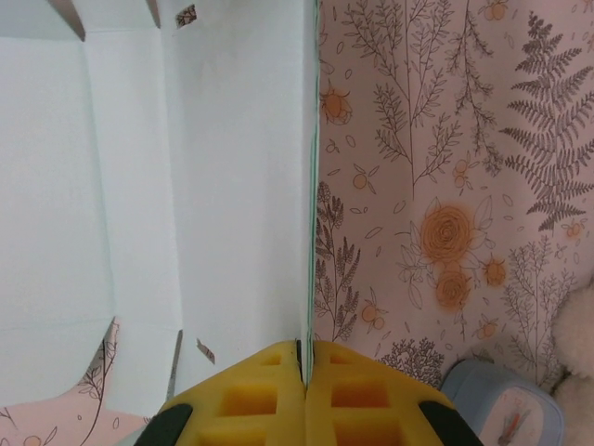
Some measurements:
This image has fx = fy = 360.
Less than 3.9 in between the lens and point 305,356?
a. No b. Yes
b.
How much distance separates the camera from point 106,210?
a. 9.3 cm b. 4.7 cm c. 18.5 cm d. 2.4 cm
c.
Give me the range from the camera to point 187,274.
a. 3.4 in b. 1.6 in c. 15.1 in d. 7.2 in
d.
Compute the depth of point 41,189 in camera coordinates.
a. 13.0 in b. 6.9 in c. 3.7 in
b.
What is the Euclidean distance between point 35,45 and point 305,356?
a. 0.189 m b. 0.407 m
a.
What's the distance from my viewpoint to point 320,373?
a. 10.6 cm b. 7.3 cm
b.
